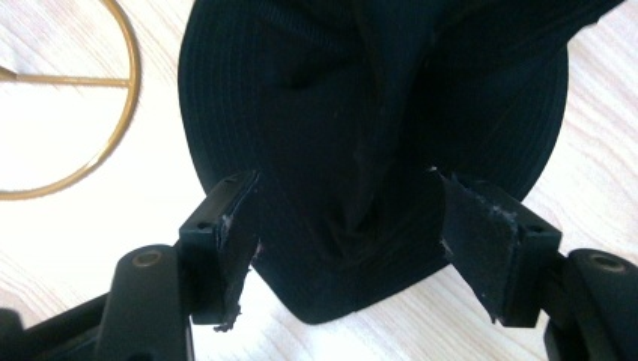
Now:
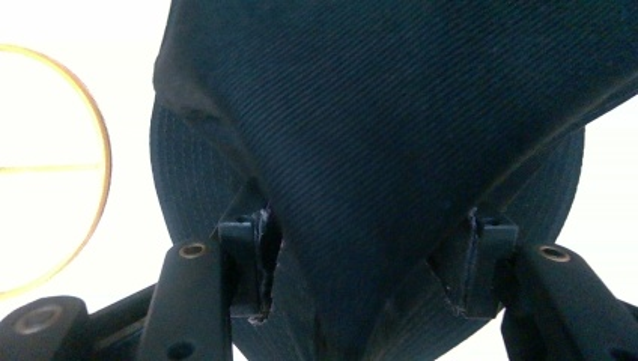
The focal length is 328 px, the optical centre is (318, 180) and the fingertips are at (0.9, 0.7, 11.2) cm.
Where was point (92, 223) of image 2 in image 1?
[109, 139]
